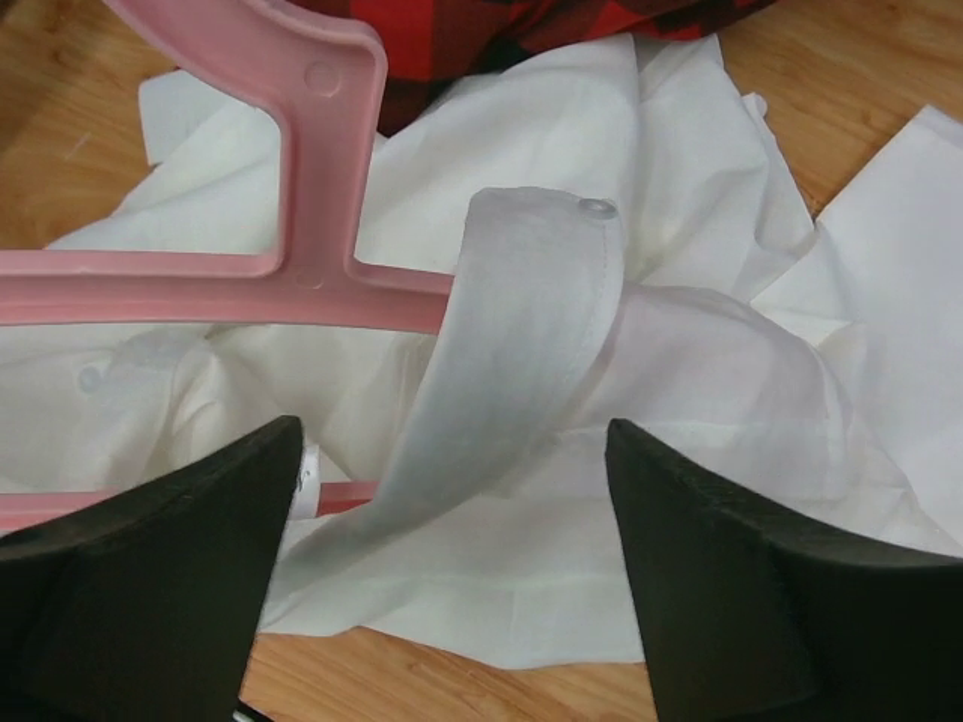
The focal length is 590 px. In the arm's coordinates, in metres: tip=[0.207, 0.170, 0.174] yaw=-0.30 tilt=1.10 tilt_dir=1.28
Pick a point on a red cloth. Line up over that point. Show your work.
Red cloth: at (440, 41)
Going straight down, the gripper lands at: (451, 434)
Error right in the picture ≈ -0.015 m
Error up in the picture ≈ 0.208 m
Picture right, in the arm's axes = (cos(yaw), sin(yaw)) = (cos(-0.30), sin(-0.30)) = (0.955, -0.296)
Picture up, in the arm's axes = (-sin(yaw), cos(yaw)) = (0.296, 0.955)
Move = error right × picture right + error up × picture up = -0.015 × (0.955, -0.296) + 0.208 × (0.296, 0.955) = (0.047, 0.203) m
Target = tip + move = (0.207, 0.170) + (0.047, 0.203) = (0.254, 0.373) m
Distance to move = √(0.047² + 0.203²) = 0.208 m
Lined up before moving (within 0.02 m)? 0.208 ≥ 0.02, so no
